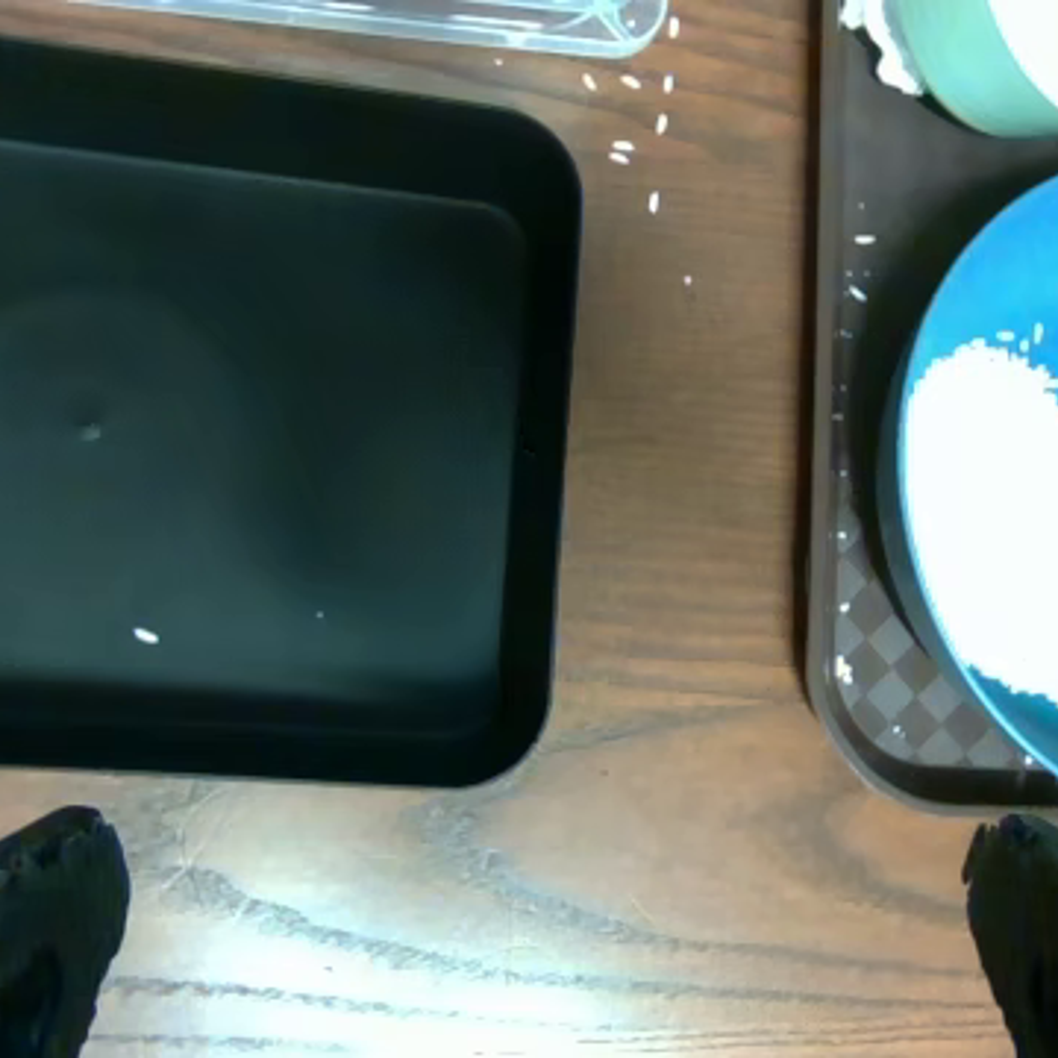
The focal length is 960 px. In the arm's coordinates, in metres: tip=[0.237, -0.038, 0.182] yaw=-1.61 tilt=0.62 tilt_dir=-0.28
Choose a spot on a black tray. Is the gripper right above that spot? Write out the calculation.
Black tray: pixel (89, 324)
Where the gripper would land: (432, 736)
Gap right in the image ≈ -0.102 m
Gap up in the image ≈ 0.116 m
Image right, in the arm's axes = (cos(yaw), sin(yaw)) = (cos(-1.61), sin(-1.61)) = (-0.039, -0.999)
Image up, in the arm's axes = (-sin(yaw), cos(yaw)) = (0.999, -0.039)
Move = gap right × image right + gap up × image up = -0.102 × (-0.039, -0.999) + 0.116 × (0.999, -0.039) = (0.120, 0.097) m
Goal = tip + move = (0.237, -0.038) + (0.120, 0.097) = (0.357, 0.059) m
Length of the move = √(0.120² + 0.097²) = 0.154 m
Lined up (within 0.02 m)? 0.154 ≥ 0.02, so no
